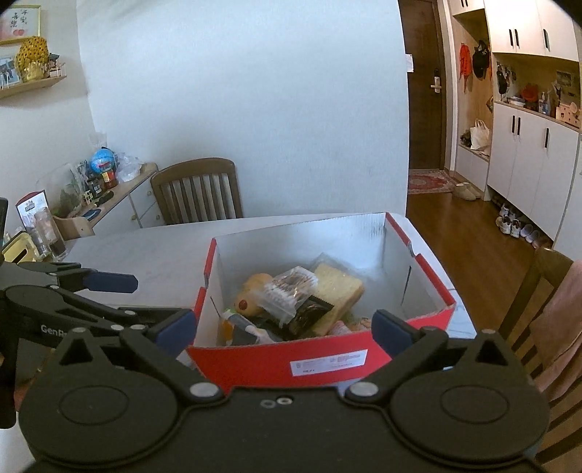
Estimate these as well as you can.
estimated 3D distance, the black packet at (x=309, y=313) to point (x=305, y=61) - 1090 millimetres.
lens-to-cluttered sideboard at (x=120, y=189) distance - 1042 millimetres.
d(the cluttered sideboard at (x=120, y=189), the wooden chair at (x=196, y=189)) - 380 millimetres.
